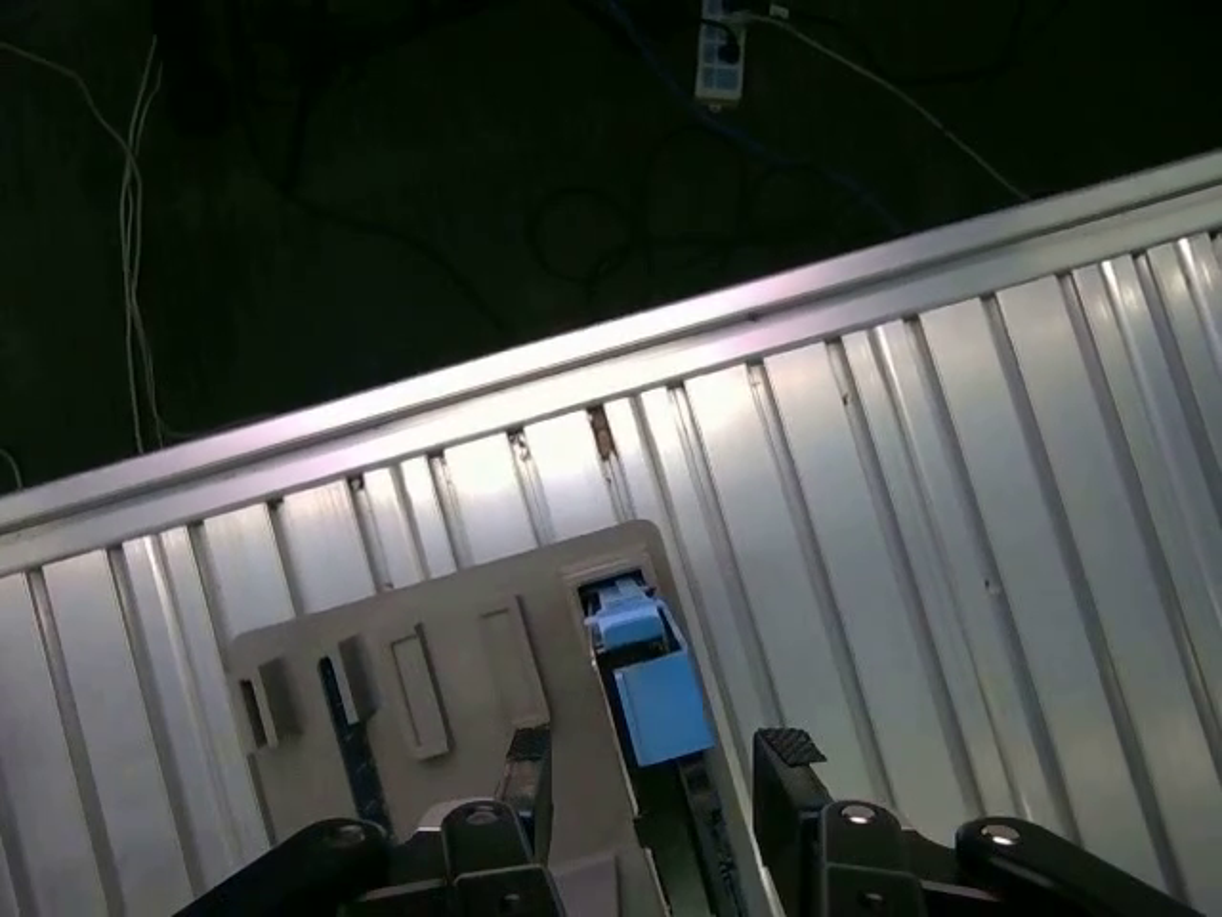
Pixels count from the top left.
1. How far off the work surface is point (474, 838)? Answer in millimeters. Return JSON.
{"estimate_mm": 249}
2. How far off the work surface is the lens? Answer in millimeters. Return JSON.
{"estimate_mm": 359}
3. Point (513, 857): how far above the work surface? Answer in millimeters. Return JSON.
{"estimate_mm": 255}
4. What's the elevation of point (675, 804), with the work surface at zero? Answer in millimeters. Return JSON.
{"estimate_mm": 154}
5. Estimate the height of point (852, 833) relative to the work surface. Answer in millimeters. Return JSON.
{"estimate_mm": 249}
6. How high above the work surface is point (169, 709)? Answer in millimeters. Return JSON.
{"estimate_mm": 0}
